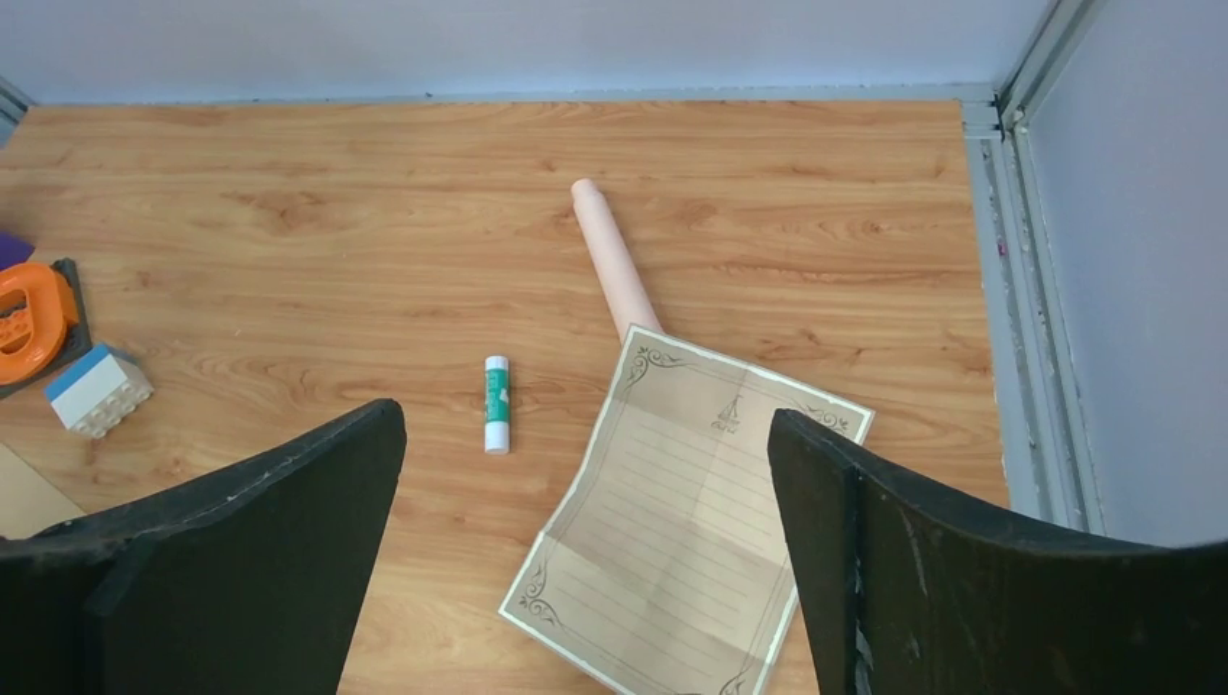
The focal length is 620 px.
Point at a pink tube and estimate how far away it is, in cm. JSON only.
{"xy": [613, 259], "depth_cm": 53.8}
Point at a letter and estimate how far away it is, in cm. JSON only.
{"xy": [682, 508], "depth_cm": 47.4}
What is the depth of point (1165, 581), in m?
0.045
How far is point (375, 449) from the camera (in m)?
0.132
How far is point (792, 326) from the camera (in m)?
0.525
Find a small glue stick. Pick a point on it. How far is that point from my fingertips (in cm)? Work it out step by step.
Where the fingertips would meet: pixel (582, 419), depth ≈ 14.9 cm
Small glue stick: pixel (497, 404), depth ≈ 51.2 cm
Ahead = object depth - fingertip depth = 51.2 - 14.9 = 36.3 cm
Right of the fingertips ≈ -8.5 cm
Down from the fingertips ≈ 3.2 cm
Total distance = sqrt(ahead^2 + right^2 + down^2) = sqrt(36.3^2 + (-8.5)^2 + 3.2^2) = 37.4 cm
